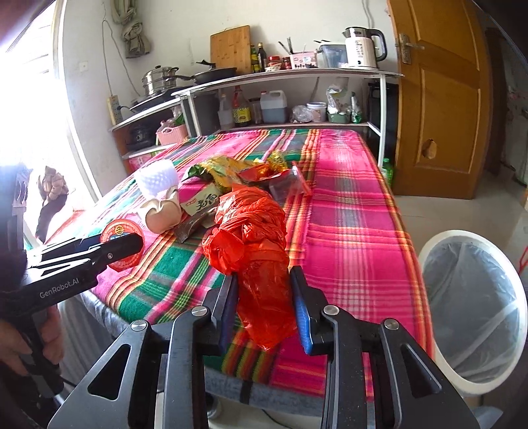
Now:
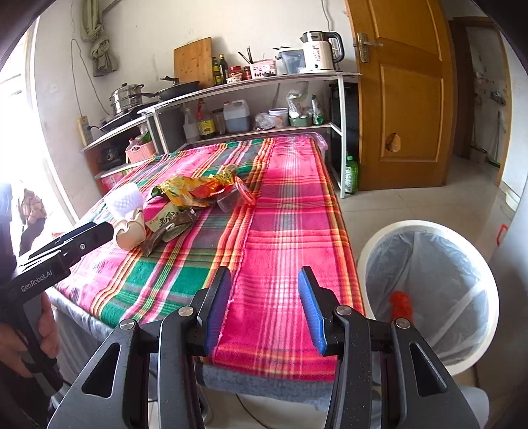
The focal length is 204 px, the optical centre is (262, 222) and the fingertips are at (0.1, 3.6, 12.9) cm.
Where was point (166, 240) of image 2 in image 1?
[207, 226]
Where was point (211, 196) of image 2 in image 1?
[261, 181]
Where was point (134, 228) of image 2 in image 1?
[168, 209]
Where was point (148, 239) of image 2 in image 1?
[184, 222]
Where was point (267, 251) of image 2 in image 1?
[331, 249]
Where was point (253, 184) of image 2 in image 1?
[305, 173]
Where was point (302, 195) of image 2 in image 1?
[360, 191]
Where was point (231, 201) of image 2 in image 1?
[283, 189]
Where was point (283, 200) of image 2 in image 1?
[341, 193]
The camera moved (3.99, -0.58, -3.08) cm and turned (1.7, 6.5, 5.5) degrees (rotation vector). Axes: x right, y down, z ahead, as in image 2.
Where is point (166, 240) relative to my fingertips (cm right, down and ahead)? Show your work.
Match in image 1: (207, 226)
Lens distortion: too large to triangulate
Estimated depth: about 24.5 cm
Right of the camera: about -12.5 cm
Down from the camera: about 2.4 cm
From the fingertips = (right, down, depth) - fingertips = (-12.5, 2.4, 24.5) - (0.1, 3.6, 12.9) = (-12.6, -1.2, 11.6) cm
Is that point where the fingertips would close? no
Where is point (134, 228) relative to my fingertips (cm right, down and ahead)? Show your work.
Match in image 1: (168, 209)
Lens distortion: too large to triangulate
Estimated depth: about 24.0 cm
Right of the camera: about -17.7 cm
Down from the camera: about 0.9 cm
From the fingertips = (right, down, depth) - fingertips = (-17.7, 0.9, 24.0) - (0.1, 3.6, 12.9) = (-17.8, -2.7, 11.1) cm
Is that point where the fingertips would close? no
